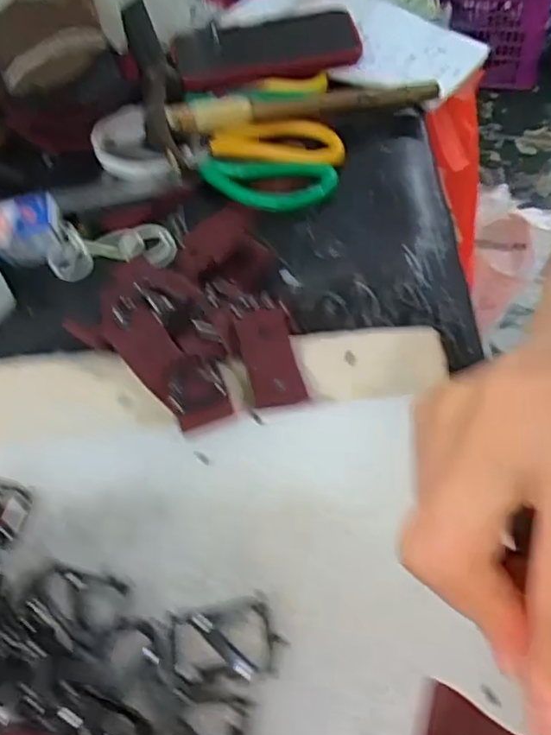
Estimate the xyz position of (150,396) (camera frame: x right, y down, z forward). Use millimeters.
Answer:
(-66, 15, 335)

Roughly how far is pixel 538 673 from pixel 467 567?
3.1 cm

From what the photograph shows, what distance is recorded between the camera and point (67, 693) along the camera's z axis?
22.7 cm

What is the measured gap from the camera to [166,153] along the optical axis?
0.480m

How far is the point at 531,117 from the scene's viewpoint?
194.7cm

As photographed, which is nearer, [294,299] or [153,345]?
[153,345]

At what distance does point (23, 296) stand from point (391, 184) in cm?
27.6

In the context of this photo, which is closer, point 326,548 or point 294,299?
point 326,548

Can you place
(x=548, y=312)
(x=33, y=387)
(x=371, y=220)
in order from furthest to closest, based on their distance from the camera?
(x=371, y=220), (x=33, y=387), (x=548, y=312)

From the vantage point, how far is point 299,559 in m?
0.255

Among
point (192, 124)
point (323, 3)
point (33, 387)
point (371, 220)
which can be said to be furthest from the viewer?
point (323, 3)

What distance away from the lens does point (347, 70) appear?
1.834ft

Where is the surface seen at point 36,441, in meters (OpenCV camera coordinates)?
(-0.116, 0.036, 0.309)

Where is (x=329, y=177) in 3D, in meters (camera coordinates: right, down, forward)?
(0.040, -0.141, 0.472)

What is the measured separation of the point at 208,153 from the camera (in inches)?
19.45

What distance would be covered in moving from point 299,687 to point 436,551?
0.108m

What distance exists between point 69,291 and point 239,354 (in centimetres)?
15.5

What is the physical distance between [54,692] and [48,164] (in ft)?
1.414

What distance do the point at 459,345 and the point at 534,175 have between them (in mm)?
1567

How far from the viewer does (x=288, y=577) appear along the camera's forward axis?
25.1 centimetres

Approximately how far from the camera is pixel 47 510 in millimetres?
278

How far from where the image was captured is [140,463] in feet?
0.952
